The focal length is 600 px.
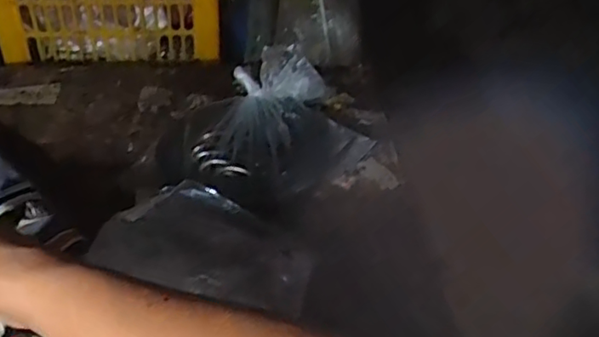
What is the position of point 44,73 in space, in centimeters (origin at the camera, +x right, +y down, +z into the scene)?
(-30.6, -11.4, 72.4)

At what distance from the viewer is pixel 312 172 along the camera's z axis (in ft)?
1.936

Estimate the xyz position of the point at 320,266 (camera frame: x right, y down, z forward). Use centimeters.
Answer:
(1.9, 8.9, 54.3)

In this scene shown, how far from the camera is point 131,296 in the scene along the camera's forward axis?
0.980ft

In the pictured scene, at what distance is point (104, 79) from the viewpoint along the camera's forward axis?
724mm

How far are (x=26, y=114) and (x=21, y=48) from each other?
18.3 centimetres

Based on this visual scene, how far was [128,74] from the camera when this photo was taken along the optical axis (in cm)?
73.3

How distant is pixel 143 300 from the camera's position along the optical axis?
0.971 ft

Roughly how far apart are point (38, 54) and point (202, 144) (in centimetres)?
36.5

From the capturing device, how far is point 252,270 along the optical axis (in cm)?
48.6

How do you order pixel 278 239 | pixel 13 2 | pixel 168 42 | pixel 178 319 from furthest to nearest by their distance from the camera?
pixel 168 42 → pixel 13 2 → pixel 278 239 → pixel 178 319

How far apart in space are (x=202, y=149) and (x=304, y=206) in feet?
0.374

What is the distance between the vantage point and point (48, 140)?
2.109 ft

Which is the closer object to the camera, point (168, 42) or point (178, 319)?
point (178, 319)

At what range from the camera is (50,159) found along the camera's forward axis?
0.614 m

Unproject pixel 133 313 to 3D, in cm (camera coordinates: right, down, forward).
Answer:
(-8.1, 7.0, 29.2)

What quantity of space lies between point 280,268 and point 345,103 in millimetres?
276

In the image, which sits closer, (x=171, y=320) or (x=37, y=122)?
(x=171, y=320)

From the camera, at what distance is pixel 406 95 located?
68.9cm

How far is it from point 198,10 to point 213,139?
29.9 centimetres

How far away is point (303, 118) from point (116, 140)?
199mm

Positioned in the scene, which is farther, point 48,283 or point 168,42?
point 168,42

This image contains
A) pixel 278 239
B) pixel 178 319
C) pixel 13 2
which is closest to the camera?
pixel 178 319
